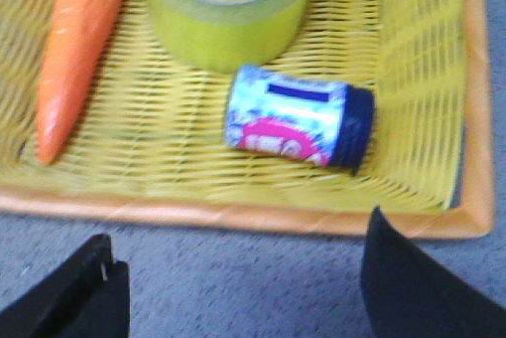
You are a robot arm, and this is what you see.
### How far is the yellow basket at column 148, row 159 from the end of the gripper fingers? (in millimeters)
Roughly 190 millimeters.

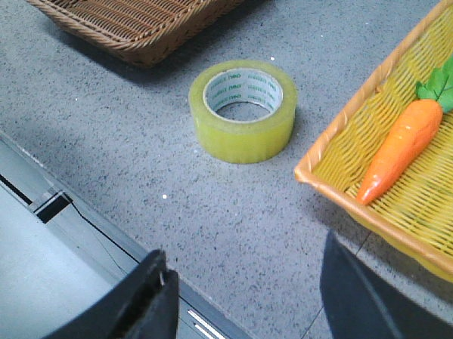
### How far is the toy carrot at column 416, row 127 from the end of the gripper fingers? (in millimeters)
Roughly 302 millimeters.

